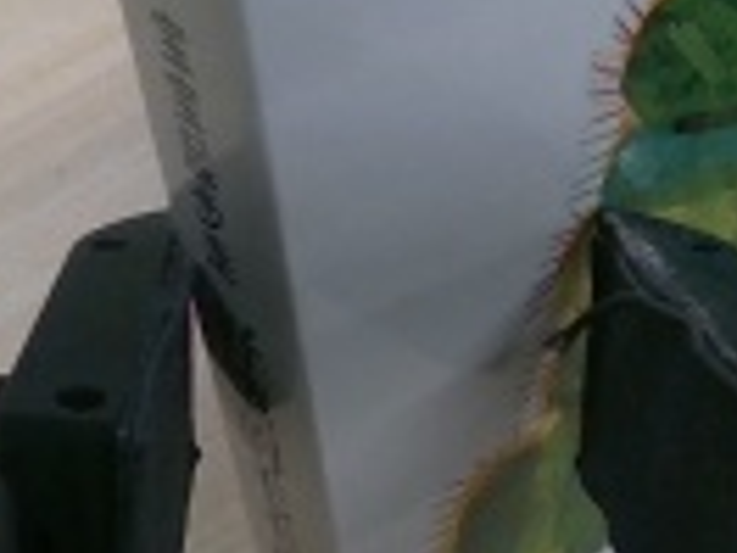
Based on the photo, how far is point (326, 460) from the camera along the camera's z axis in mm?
92

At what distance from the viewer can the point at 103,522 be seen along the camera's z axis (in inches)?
2.86

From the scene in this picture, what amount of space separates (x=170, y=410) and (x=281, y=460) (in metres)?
0.015

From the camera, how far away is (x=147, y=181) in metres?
0.190

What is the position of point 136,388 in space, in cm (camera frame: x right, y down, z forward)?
(-1.5, 0.7, 7.6)

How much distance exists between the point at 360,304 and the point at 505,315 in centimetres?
1.7

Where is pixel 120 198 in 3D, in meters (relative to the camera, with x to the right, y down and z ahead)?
(-0.039, -0.012, 0.188)

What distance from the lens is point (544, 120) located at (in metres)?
0.089

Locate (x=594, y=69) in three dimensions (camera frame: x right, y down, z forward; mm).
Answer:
(17, -15, 91)

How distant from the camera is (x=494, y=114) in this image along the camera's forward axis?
85 millimetres

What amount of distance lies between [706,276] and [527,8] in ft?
0.079

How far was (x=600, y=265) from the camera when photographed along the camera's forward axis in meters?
0.099

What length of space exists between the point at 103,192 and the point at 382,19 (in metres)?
0.121

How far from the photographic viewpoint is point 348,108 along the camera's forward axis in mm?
76

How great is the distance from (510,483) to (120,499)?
5.1 centimetres

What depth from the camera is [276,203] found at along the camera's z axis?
0.076 metres

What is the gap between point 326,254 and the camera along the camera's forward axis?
0.081 m

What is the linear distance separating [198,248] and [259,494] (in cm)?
2.6
